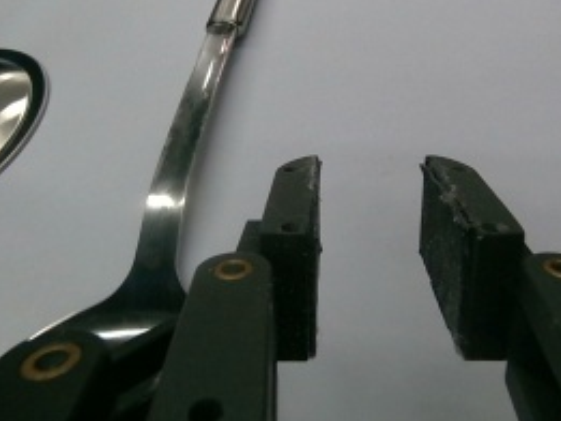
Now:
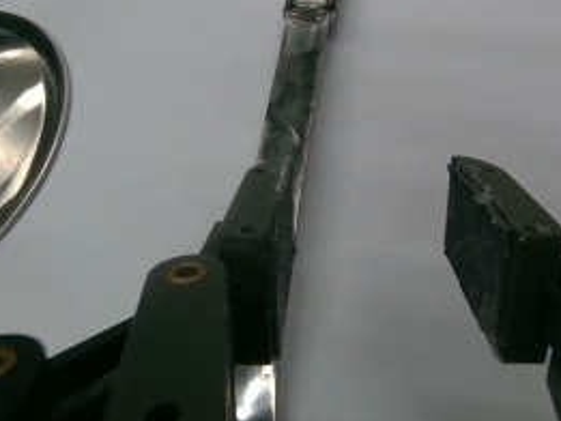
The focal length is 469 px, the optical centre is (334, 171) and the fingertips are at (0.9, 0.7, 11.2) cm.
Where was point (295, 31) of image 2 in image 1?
[212, 36]
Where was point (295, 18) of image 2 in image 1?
[213, 31]
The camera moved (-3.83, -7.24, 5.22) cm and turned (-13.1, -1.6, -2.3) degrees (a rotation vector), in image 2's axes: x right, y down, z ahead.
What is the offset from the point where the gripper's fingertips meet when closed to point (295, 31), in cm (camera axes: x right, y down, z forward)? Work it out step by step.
Same point in image 1: (212, 36)
Lens distortion: small
With the camera's turn undone = (212, 36) rotated by (13.1, 1.6, 2.3) degrees = (223, -94)
Shift in y = -94 - 31 = -125 px
Pixels from centre = -94 - 171 = -265 px
Depth = (focal length · move down - pixels from centre · move ahead) / shift = (469 · (-7.24) - (-265) · 5.22) / (-125) = (-3395.56 - (-1383.3)) / (-125) = -2012.26 / (-125) = 16.1 cm
Right of the camera = (x - centre x) · depth / focal length = (295 - 334) · 16.1 / 469 = -1.3 cm
Down from the camera = (y - centre y) · depth / focal length = (31 - 171) · 16.1 / 469 = -4.8 cm
Offset = (right, down, depth) - fingertips = (-1.3, -4.8, 16.1) - (0.9, 0.7, 11.2) = (-2.2, -5.5, 4.9) cm
Between the fingers? no
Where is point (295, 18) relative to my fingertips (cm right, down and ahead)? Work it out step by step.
Same point in image 1: (213, 31)
Lens distortion: small
With the camera's turn undone = (213, 31) rotated by (13.1, 1.6, 2.3) degrees = (224, -100)
Shift in y = -100 - 18 = -118 px
Pixels from centre = -100 - 171 = -271 px
Depth = (focal length · move down - pixels from centre · move ahead) / shift = (469 · (-7.24) - (-271) · 5.22) / (-118) = (-3395.56 - (-1414.62)) / (-118) = -1980.94 / (-118) = 16.8 cm
Right of the camera = (x - centre x) · depth / focal length = (295 - 334) · 16.8 / 469 = -1.4 cm
Down from the camera = (y - centre y) · depth / focal length = (18 - 171) · 16.8 / 469 = -5.5 cm
Offset = (right, down, depth) - fingertips = (-1.4, -5.5, 16.8) - (0.9, 0.7, 11.2) = (-2.3, -6.2, 5.6) cm
Between the fingers? no
